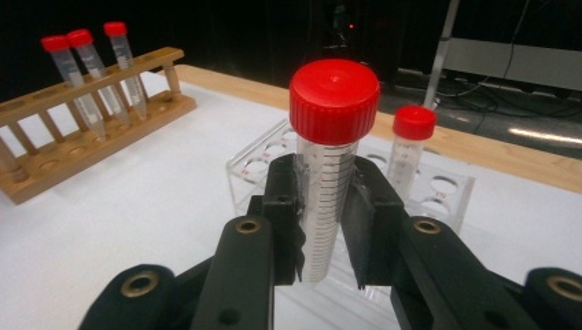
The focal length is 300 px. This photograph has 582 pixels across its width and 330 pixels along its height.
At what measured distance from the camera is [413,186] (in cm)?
19.7

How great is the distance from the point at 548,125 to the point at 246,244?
1897mm

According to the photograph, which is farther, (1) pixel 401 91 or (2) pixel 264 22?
(1) pixel 401 91

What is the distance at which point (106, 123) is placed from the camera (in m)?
0.391

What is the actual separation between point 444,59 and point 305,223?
1655 mm

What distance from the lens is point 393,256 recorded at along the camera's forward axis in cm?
7.6

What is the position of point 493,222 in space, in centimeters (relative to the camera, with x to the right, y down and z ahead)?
(17.6, 5.0, 25.6)

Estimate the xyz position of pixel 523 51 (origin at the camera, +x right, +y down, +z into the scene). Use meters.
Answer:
(1.001, -0.485, 1.271)

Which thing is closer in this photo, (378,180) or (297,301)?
(378,180)

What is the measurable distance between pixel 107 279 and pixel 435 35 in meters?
1.729

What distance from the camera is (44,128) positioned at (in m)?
0.415

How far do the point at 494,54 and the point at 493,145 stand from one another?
1.261m

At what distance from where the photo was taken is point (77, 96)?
0.318 meters

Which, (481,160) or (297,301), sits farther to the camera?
(481,160)

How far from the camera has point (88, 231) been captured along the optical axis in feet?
0.879

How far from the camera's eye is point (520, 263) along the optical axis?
0.224 meters

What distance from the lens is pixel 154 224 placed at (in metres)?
0.271

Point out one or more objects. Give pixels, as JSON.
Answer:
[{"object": "clear tube", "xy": [328, 200]}, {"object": "clear plastic rack", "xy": [439, 189]}]
